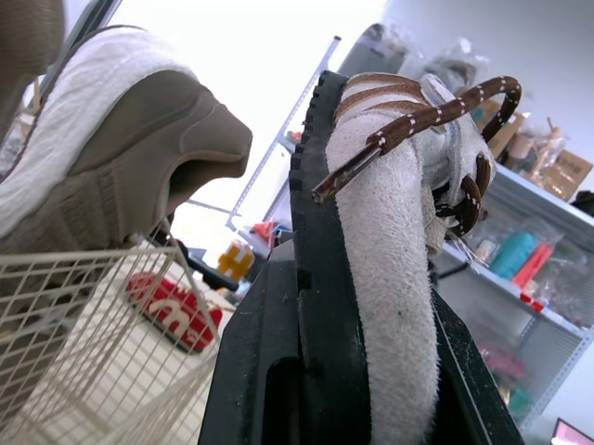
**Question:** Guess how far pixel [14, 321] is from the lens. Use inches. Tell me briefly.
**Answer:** 7.5 inches.

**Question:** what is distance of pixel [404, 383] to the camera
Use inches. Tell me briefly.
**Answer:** 2.1 inches from the camera.

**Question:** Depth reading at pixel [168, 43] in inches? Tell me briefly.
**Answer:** 9.0 inches, roughly.

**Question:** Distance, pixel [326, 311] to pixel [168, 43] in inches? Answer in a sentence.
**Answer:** That's roughly 9.0 inches.

